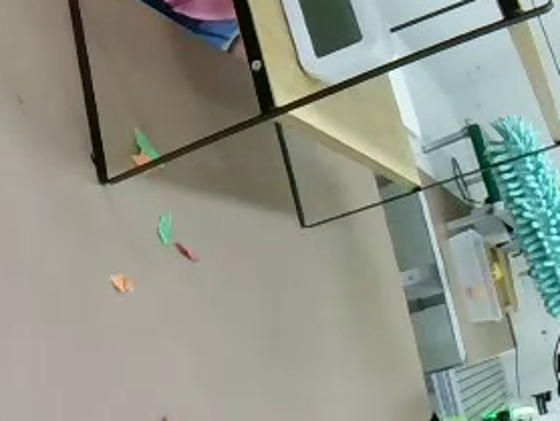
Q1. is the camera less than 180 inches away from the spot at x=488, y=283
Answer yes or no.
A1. Yes

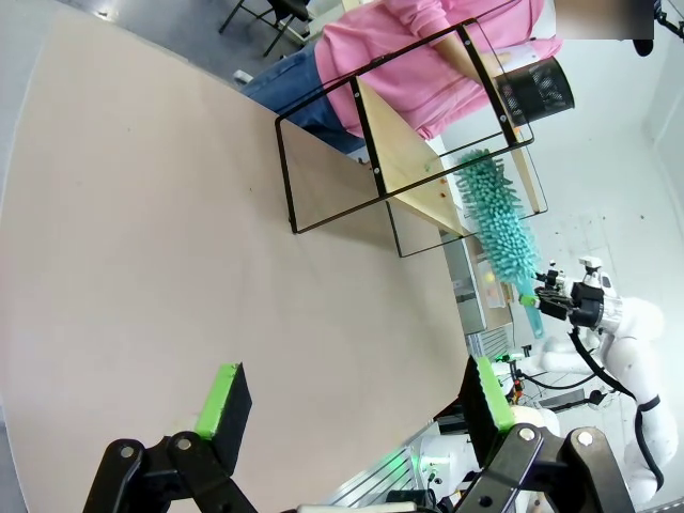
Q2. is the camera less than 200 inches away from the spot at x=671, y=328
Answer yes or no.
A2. Yes

